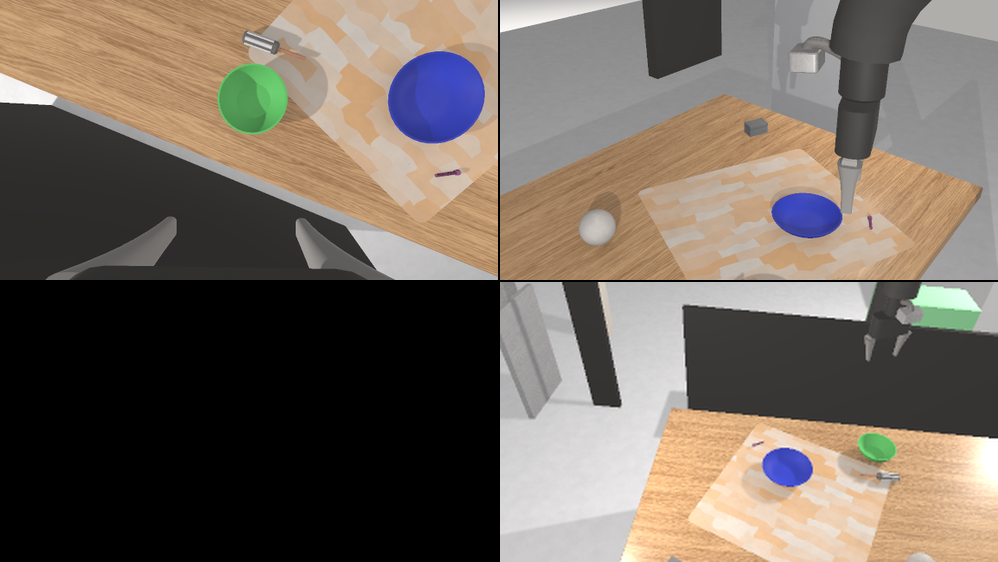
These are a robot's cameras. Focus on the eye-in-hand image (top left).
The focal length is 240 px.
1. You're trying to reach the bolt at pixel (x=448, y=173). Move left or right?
Right, that's it.
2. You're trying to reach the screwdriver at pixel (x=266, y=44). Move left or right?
Right, that's it.
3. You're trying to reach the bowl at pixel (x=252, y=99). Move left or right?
Right, that's it.
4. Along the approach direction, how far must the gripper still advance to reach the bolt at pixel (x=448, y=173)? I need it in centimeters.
24.9 centimeters from the fingertips.
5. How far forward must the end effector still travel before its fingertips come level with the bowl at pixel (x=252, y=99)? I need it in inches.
10.6 inches ahead.
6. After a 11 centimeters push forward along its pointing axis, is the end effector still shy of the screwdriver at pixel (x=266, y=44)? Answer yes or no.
yes
